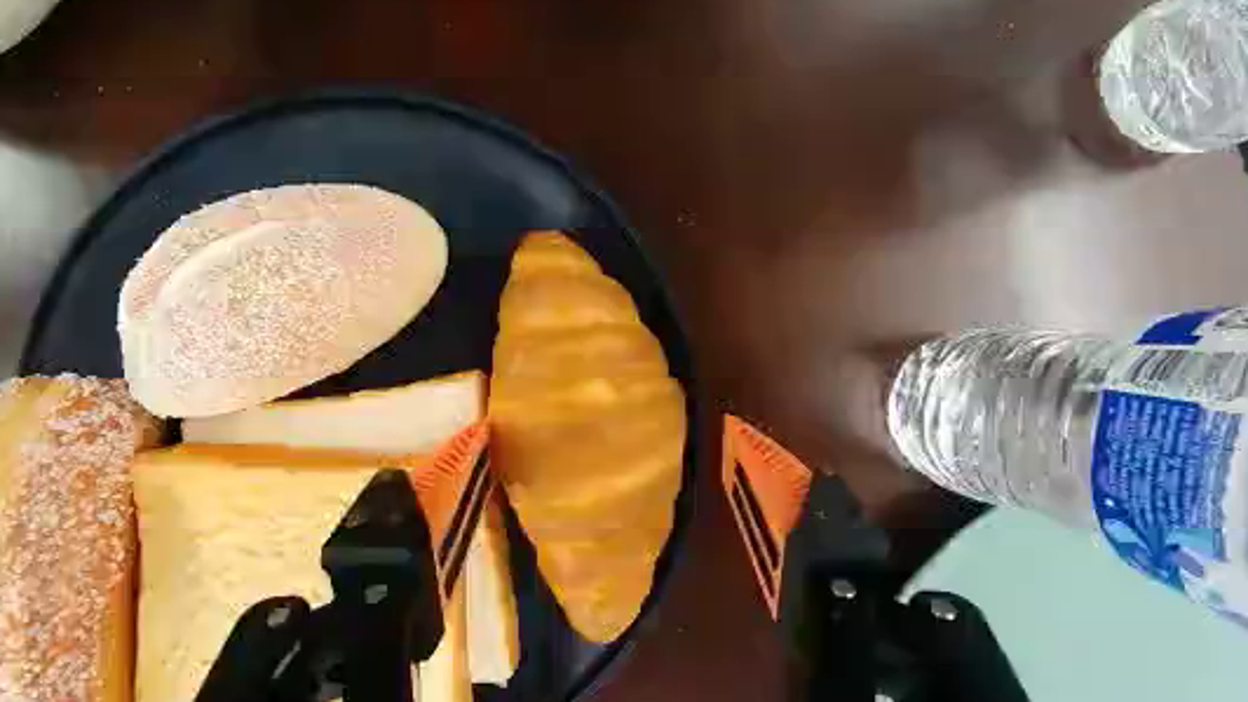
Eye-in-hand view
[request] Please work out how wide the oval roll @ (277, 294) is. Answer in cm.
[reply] 6.3
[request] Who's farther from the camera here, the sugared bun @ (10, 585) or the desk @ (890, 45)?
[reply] desk
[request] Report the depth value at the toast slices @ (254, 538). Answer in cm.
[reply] 18.0
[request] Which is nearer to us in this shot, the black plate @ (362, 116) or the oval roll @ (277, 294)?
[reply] oval roll
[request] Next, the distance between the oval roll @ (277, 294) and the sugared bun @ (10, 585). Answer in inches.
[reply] 4.3
